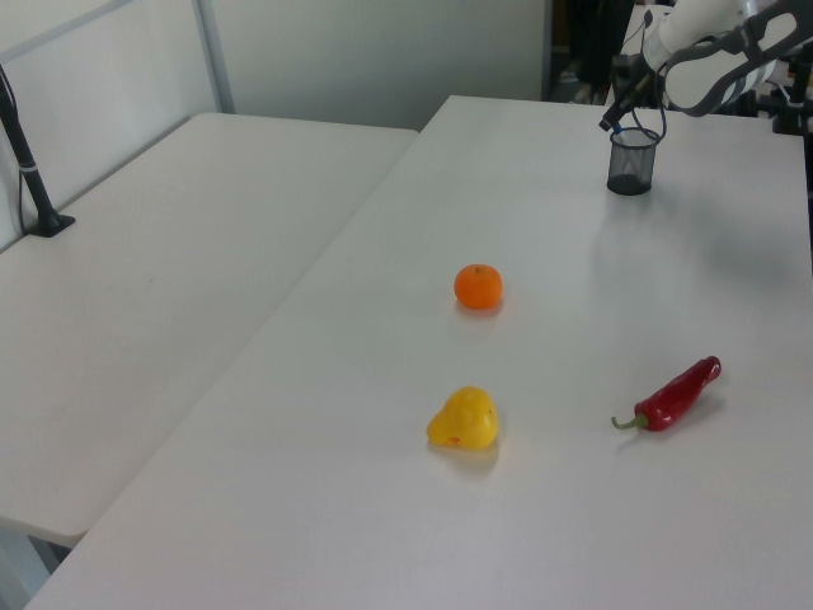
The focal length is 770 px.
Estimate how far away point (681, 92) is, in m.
1.117
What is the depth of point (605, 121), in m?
1.395
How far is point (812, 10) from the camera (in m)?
0.954
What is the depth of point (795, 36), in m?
0.979
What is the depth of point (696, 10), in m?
1.137
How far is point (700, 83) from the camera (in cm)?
109.2
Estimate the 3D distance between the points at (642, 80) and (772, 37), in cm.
30.4
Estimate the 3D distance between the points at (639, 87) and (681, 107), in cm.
18.3
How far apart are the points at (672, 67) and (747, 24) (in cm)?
12.4
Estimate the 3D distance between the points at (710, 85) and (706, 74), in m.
0.017
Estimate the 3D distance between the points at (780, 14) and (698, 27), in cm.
18.1
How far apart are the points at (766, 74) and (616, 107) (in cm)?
24.8
